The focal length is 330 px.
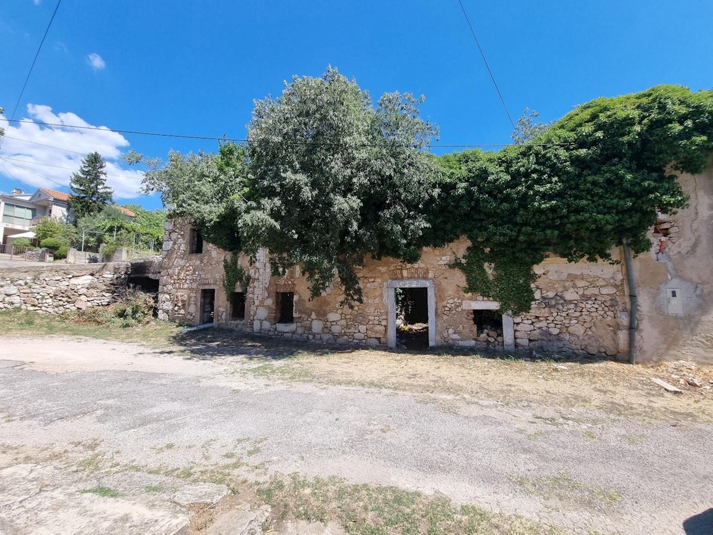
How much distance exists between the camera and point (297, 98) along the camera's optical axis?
910 centimetres

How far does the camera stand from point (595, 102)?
8766 millimetres

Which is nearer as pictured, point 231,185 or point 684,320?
point 684,320

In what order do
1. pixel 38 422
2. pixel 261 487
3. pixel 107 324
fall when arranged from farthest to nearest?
pixel 107 324, pixel 38 422, pixel 261 487

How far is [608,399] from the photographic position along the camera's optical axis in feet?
18.6

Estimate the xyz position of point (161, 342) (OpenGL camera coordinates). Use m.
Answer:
(-6.30, -2.41, -10.55)

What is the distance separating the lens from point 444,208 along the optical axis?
9531mm

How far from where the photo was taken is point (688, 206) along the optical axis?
7703mm

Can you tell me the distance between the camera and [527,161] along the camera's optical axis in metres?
8.46

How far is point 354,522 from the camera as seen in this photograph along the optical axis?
251 cm

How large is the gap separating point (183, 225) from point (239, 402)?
37.5 feet

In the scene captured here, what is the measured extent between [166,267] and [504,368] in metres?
13.8

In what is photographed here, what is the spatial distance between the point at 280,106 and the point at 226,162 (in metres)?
9.26

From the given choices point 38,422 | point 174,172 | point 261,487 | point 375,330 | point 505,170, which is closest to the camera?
point 261,487

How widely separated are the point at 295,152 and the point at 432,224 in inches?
175

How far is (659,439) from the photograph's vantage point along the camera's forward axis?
13.4ft

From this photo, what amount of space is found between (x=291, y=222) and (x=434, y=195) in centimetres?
409

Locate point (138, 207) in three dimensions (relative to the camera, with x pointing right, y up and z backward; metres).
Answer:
(-24.36, 6.68, -36.50)

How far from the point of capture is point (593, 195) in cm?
793

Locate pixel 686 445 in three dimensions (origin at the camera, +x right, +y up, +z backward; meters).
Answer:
(3.99, -2.15, -3.95)

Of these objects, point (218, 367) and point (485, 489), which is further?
point (218, 367)

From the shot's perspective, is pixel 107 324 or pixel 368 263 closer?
pixel 368 263

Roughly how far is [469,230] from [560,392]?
4796 mm
